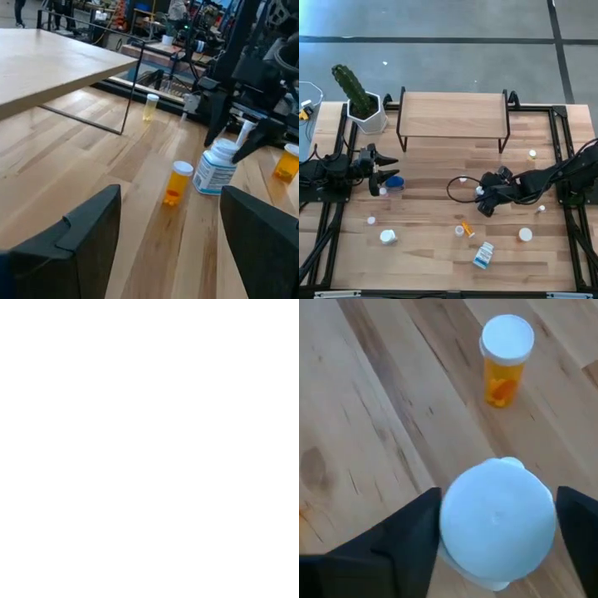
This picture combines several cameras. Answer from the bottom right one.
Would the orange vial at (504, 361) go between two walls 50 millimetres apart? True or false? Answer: True
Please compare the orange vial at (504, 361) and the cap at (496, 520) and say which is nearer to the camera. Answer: The cap
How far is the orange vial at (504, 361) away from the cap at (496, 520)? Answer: 8.3 centimetres
